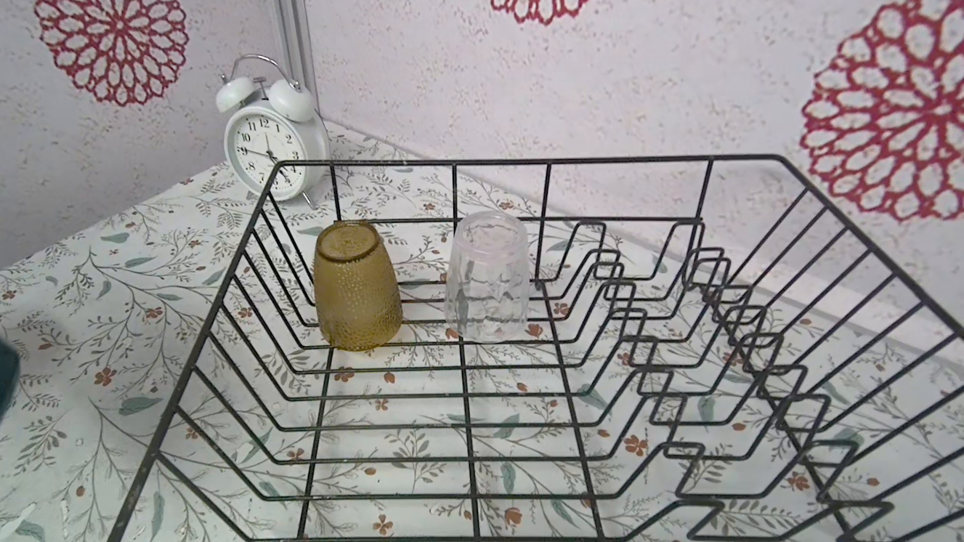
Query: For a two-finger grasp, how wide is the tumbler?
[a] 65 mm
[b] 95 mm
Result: a
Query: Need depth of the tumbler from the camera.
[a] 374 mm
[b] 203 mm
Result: a
